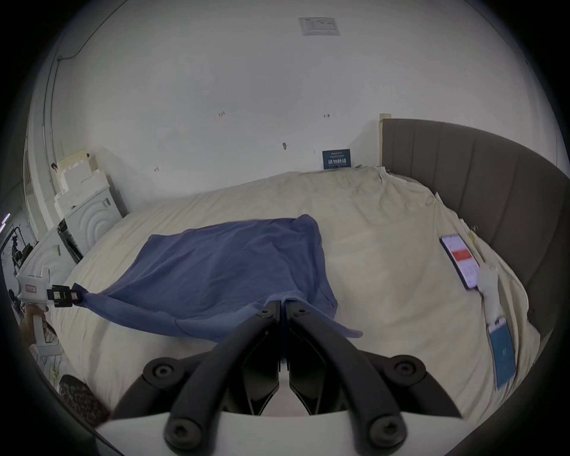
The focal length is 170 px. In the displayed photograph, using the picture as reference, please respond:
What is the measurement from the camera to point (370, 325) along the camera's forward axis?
0.731 feet

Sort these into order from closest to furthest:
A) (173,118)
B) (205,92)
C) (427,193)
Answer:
(427,193), (205,92), (173,118)

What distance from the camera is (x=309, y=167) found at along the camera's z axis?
3.285 feet

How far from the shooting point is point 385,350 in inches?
7.13

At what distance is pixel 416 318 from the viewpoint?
0.663 ft

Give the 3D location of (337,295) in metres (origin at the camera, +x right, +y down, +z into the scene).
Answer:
(0.096, 0.123, 0.284)

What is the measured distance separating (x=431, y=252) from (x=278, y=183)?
2.375ft

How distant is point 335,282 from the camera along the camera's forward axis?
1.014 feet

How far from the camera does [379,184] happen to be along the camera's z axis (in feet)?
2.026

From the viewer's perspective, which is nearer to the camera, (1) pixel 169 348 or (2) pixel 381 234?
(1) pixel 169 348

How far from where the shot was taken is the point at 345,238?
40.5 cm

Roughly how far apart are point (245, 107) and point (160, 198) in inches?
38.51

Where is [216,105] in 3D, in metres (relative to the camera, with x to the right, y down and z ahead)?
(-0.410, -0.736, 0.785)

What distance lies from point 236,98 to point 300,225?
885 mm

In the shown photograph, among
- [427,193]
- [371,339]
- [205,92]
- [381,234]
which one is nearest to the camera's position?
[371,339]

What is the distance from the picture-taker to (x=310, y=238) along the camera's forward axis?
0.389 metres

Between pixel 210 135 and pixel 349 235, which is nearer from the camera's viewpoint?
pixel 349 235

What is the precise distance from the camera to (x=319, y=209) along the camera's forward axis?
1.784 ft

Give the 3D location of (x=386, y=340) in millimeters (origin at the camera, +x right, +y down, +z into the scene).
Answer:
(158, 175, 193)

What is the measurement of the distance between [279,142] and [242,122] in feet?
0.840

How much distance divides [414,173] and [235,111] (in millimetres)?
988

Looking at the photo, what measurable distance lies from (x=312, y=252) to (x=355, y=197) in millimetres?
338

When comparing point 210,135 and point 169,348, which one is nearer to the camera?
point 169,348
